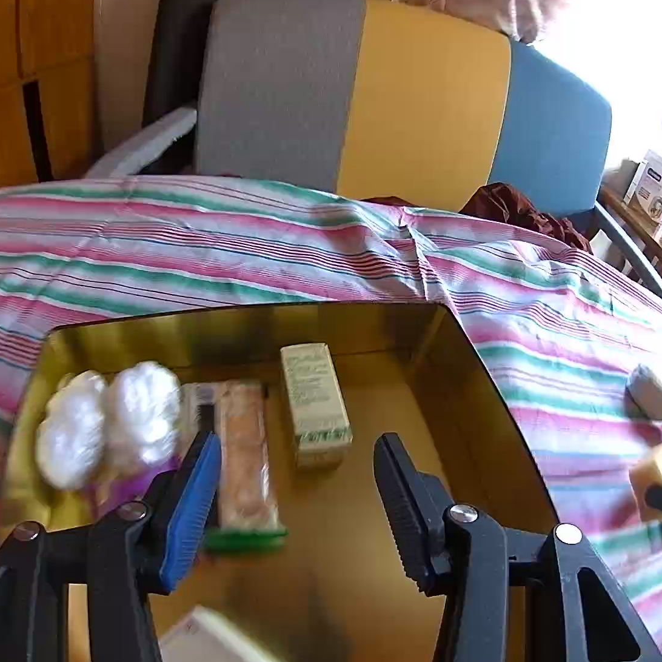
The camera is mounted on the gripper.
(1) How far would I have to move to get from the thing at 244,457 to the pale green carton at 317,402 in a straight line?
Solution: approx. 2.0 inches
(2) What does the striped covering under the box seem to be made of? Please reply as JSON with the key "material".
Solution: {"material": "fabric"}
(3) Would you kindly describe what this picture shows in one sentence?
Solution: A gripper reaches over a gold-coloured box holding a few packaged items, set on a striped cloth with a grey, yellow and blue chair behind it.
(4) How wide do my fingers need to spread to hold the pale green carton at 317,402?
Solution: approx. 1.3 inches
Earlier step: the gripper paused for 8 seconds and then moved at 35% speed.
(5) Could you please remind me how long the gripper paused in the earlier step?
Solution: The gripper paused for 8 seconds.
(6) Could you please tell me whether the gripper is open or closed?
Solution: It is open.
